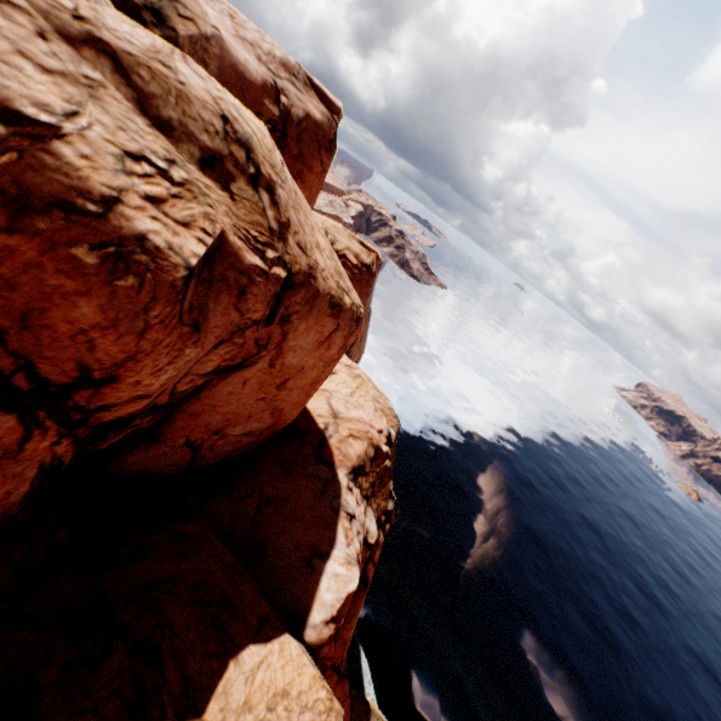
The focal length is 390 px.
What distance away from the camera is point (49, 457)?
26.6 feet

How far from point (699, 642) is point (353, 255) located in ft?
243

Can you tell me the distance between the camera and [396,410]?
192ft

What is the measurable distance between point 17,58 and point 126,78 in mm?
2257

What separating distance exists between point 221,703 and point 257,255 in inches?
445

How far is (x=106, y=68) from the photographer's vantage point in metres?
7.80

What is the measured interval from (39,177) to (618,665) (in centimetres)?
6209

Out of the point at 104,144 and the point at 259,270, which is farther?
the point at 259,270

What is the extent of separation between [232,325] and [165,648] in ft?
25.3

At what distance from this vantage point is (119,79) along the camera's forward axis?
799 cm

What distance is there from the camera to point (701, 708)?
150 ft

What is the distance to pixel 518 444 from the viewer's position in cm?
7475

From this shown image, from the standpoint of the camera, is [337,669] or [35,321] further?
[337,669]

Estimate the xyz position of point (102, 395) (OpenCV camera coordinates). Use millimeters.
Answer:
(-5316, 722, 8042)

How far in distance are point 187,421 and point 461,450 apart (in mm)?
53086

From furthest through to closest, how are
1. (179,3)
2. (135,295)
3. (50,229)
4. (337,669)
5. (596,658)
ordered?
(596,658)
(337,669)
(179,3)
(135,295)
(50,229)

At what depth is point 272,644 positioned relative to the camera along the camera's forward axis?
40.7 ft

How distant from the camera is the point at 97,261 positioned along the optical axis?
6.49 meters

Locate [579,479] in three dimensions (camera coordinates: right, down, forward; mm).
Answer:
(44595, 24073, 78785)

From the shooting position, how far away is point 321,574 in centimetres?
1588

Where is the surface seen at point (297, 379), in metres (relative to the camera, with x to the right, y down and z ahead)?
(-2.62, 0.81, 16.26)

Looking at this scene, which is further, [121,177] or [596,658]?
[596,658]

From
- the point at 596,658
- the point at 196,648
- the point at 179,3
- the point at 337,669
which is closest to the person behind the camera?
the point at 196,648
